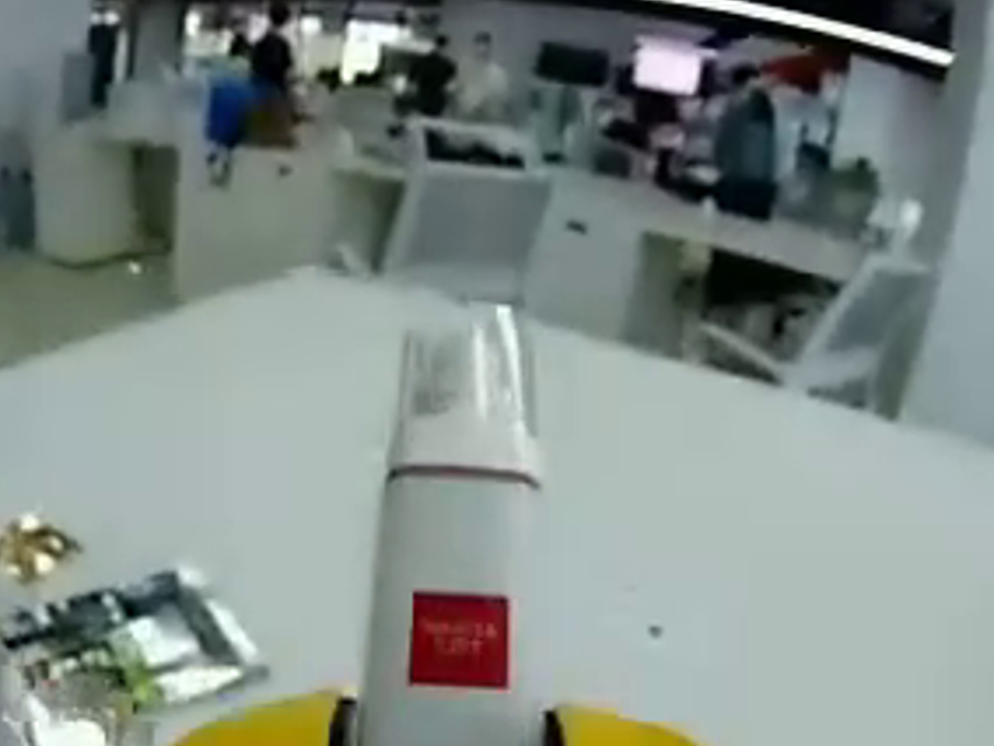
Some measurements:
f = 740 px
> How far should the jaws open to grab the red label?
14 mm
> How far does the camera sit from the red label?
106 mm
